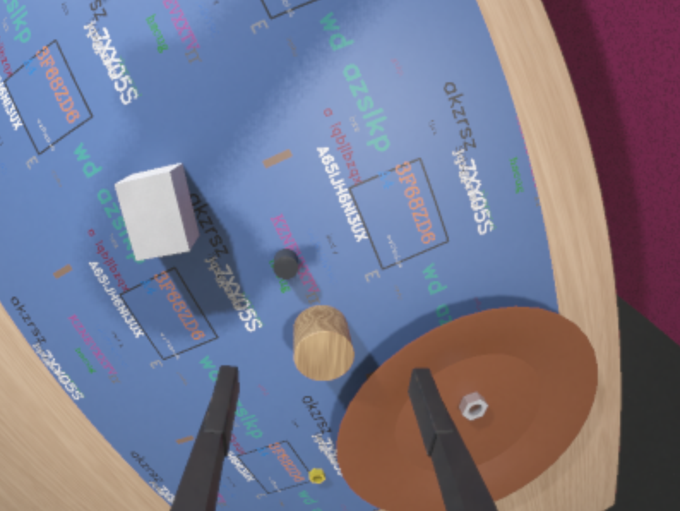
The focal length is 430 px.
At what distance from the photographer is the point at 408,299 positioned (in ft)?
0.95

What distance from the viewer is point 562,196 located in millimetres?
275

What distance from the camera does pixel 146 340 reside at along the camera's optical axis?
11.07 inches

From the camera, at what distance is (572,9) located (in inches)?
20.79

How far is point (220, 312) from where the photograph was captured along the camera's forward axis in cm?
27.9

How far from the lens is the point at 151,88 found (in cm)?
22.3

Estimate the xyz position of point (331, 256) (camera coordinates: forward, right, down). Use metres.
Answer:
(0.273, -0.005, 0.001)

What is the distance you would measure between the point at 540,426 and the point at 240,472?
275mm

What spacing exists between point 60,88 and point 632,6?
0.63 meters

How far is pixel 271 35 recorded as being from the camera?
22.1cm

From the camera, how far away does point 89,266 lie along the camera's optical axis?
25.7 cm

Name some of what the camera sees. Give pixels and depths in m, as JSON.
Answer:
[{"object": "plate", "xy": [465, 359], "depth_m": 0.309}, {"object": "nut", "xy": [475, 408], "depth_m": 0.326}, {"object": "cap", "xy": [285, 264], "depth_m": 0.257}, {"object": "block", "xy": [158, 211], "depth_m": 0.222}, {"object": "cylinder", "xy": [322, 343], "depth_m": 0.256}]

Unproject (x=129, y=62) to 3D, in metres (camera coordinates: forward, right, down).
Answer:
(0.215, -0.121, -0.116)

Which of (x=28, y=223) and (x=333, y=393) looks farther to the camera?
(x=333, y=393)

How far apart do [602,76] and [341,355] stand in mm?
616

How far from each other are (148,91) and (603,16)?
0.60m
